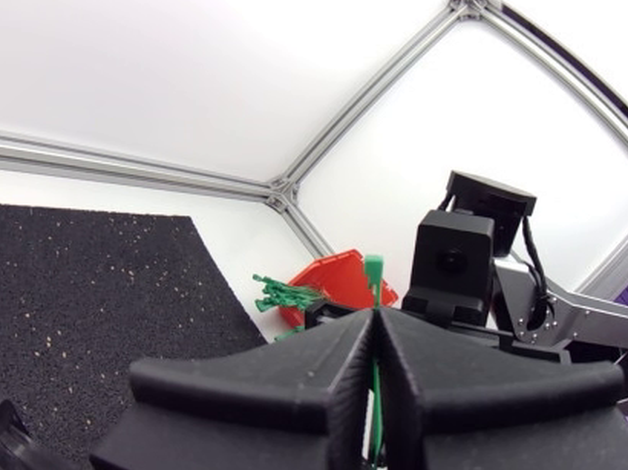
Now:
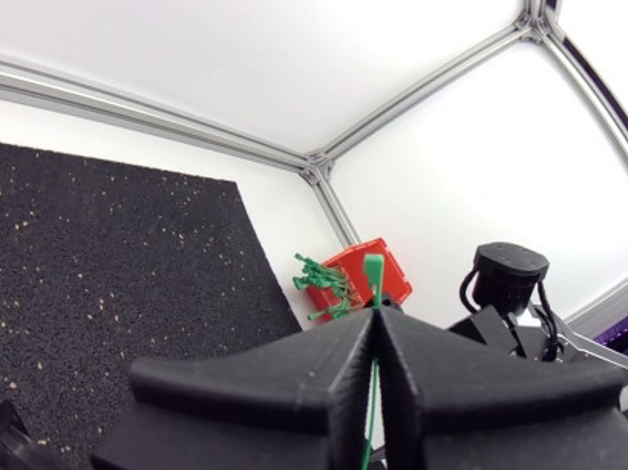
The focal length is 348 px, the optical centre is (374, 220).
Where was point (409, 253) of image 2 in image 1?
[391, 261]
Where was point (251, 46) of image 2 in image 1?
[179, 77]
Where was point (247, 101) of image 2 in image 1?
[190, 135]
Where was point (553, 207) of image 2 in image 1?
[531, 179]
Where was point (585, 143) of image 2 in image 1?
[549, 105]
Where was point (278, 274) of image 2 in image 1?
[243, 302]
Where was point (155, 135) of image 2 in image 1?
[103, 181]
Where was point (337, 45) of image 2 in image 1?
[267, 60]
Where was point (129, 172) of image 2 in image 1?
[75, 216]
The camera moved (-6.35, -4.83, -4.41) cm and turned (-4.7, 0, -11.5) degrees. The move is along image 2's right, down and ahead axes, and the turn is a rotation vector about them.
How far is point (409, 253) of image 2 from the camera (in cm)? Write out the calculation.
In image 1: (391, 261)
Lens distortion: small
With the camera's turn undone = (391, 261) rotated by (4.7, 0, 11.5) degrees = (385, 235)
Disparity in x = 385 - 409 = -24 px
Pixels from centre = 385 - 374 = 11 px
Depth = (focal length · move right - pixels from centre · move ahead) / disparity = (348 · (-6.35) - 11 · (-4.41)) / (-24) = (-2209.8 - (-48.51)) / (-24) = -2161.29 / (-24) = 90.1 cm
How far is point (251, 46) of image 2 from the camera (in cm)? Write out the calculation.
In image 1: (179, 77)
Lens distortion: too large to triangulate
Estimated depth ≈ 49.7 cm
